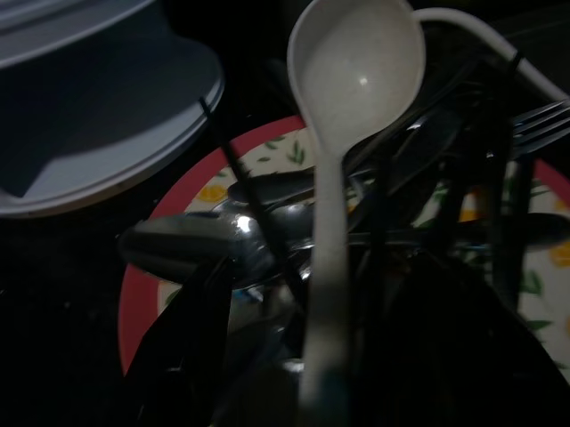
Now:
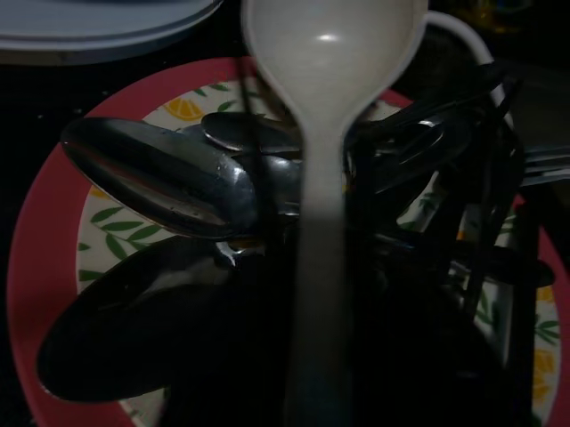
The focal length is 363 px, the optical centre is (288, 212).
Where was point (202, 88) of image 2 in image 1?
[221, 171]
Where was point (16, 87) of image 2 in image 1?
[97, 221]
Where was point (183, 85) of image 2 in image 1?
[209, 174]
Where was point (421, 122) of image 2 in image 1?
[416, 124]
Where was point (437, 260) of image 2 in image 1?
[463, 242]
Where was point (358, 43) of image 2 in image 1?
[334, 83]
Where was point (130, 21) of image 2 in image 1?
[160, 139]
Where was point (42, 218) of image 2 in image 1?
[136, 312]
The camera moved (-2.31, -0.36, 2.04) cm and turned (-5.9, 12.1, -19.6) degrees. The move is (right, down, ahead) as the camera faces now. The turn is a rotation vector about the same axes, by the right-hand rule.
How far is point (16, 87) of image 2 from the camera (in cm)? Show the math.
Match in image 1: (97, 221)
Lens distortion: small
Without the rotation = (97, 221) rotated by (5.9, -12.1, 19.6) degrees = (0, 93)
Disparity in x = 0 - 16 = -16 px
Pixels from centre = 0 - 288 = -288 px
Depth = (focal length · move right - pixels from centre · move ahead) / disparity = (363 · (-2.31) - (-288) · 2.04) / (-16) = (-838.53 - (-587.52)) / (-16) = -251.01 / (-16) = 15.7 cm
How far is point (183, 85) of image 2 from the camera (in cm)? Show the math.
Match in image 1: (209, 174)
Lens distortion: small
Without the rotation = (209, 174) rotated by (5.9, -12.1, 19.6) degrees = (149, 92)
Disparity in x = 149 - 183 = -34 px
Pixels from centre = 149 - 288 = -139 px
Depth = (focal length · move right - pixels from centre · move ahead) / disparity = (363 · (-2.31) - (-139) · 2.04) / (-34) = (-838.53 - (-283.56)) / (-34) = -554.97 / (-34) = 16.3 cm
